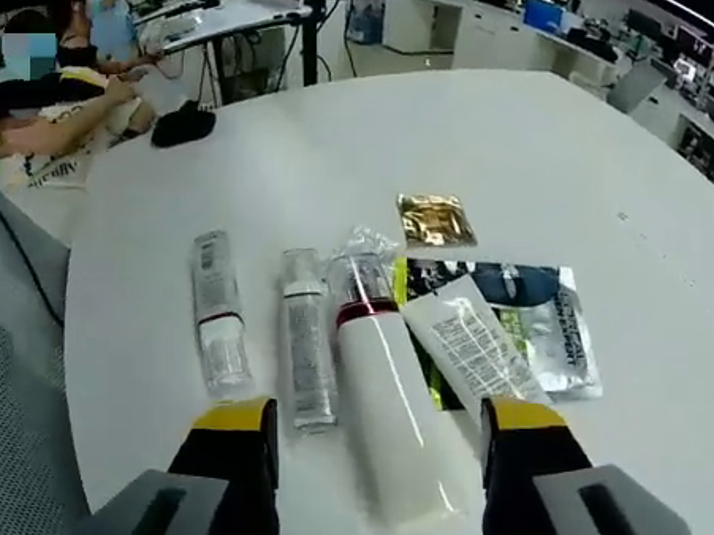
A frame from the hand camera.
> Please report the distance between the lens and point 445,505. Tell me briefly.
From the lens, point 445,505 is about 14.0 cm away.
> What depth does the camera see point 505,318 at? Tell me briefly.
In camera coordinates, point 505,318 has a depth of 23.1 cm.
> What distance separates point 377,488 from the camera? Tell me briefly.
The camera is separated from point 377,488 by 15.6 cm.
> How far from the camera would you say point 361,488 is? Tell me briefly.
The z-distance from the camera to point 361,488 is 16.1 cm.
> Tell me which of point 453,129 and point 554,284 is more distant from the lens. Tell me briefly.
Of the pair point 453,129 and point 554,284, the one farther out is point 453,129.
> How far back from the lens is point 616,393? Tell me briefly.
Seen from the camera, point 616,393 lies at a depth of 18.7 cm.
